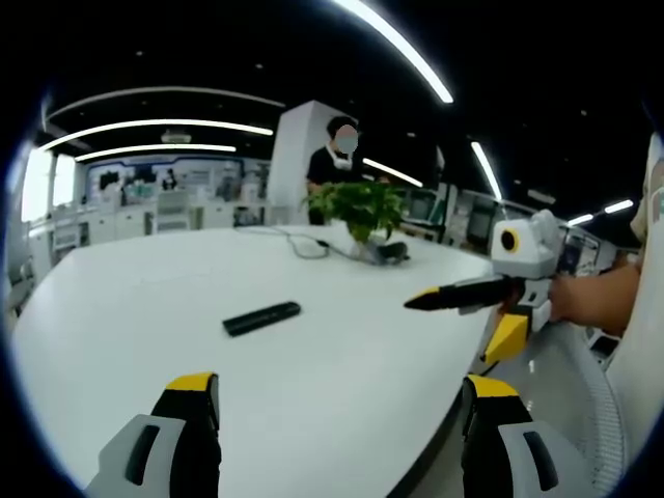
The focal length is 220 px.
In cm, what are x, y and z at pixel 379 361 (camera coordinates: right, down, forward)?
(5.5, 14.3, 30.8)

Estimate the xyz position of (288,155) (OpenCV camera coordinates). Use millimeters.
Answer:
(-810, -1681, 2930)

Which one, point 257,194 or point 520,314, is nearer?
point 520,314

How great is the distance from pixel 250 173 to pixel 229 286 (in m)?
4.24

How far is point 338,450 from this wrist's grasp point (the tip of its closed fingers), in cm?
13.8

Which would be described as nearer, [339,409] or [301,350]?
[339,409]

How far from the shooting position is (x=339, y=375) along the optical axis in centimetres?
27.3

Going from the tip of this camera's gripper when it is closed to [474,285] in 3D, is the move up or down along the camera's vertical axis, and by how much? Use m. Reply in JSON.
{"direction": "up", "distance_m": 0.027}

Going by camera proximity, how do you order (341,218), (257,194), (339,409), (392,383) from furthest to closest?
(257,194)
(341,218)
(392,383)
(339,409)

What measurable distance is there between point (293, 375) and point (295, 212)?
9.579ft

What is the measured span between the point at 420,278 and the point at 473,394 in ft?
2.18

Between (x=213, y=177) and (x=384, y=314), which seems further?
(x=213, y=177)

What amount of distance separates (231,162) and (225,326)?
15.535 feet

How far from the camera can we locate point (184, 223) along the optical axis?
210.3 centimetres

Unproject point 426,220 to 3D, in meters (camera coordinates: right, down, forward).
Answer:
(0.802, -0.442, 1.955)

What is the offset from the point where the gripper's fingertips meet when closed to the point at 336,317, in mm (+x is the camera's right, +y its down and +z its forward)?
(-9, 48, 291)

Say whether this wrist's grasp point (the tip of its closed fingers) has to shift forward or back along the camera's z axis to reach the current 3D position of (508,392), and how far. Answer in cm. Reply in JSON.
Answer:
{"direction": "back", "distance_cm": 6.0}

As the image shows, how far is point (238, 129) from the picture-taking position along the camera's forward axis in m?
3.59

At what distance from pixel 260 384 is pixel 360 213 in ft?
2.09

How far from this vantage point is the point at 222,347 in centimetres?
27.7

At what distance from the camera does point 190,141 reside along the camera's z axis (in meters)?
3.29

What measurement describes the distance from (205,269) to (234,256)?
0.14 meters

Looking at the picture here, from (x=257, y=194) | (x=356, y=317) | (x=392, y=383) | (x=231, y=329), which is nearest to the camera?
(x=392, y=383)

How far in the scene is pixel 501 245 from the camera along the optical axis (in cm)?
20.9

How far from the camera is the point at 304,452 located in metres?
0.15

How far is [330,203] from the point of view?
2.491ft

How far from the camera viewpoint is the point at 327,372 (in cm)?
27.4
